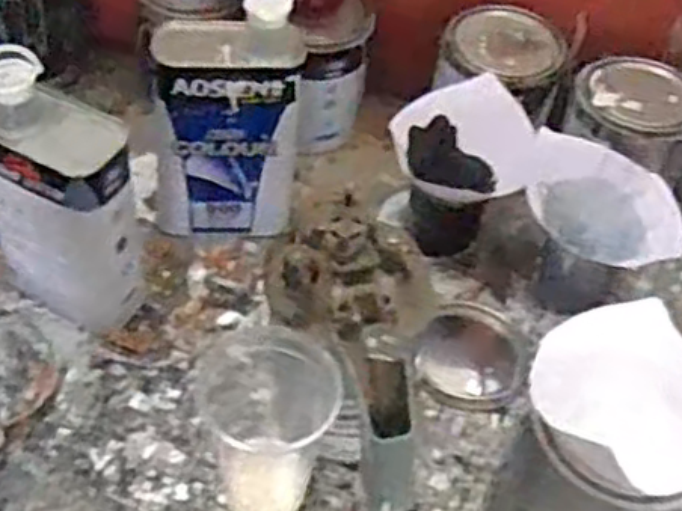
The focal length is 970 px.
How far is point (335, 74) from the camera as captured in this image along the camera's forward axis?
852 millimetres

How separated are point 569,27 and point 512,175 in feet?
0.56

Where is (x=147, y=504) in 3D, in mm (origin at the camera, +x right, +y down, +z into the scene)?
(-133, 169, 666)

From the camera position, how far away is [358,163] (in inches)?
36.03

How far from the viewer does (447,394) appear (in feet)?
2.43

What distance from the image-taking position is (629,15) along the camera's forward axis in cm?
85.8

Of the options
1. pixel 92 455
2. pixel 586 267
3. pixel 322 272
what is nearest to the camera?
pixel 322 272

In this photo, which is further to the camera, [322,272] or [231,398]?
[231,398]

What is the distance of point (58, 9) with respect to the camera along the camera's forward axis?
2.916 feet

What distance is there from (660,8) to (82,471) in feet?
2.00

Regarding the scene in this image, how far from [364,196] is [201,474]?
336 mm

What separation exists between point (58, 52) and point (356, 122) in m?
0.30

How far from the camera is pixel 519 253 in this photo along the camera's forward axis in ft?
2.78

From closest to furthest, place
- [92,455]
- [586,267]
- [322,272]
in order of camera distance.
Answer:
1. [322,272]
2. [92,455]
3. [586,267]

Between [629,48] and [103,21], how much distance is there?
19.53 inches

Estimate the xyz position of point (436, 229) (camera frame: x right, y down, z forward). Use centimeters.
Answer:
(8.0, -2.2, 82.7)

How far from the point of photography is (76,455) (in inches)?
26.75

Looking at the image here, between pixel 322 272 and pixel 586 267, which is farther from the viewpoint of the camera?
pixel 586 267

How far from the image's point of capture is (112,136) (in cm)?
64.2

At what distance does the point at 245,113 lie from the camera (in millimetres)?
748

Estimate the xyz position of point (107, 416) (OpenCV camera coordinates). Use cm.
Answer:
(-17.2, 11.8, 71.2)

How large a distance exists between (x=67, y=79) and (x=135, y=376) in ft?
1.15
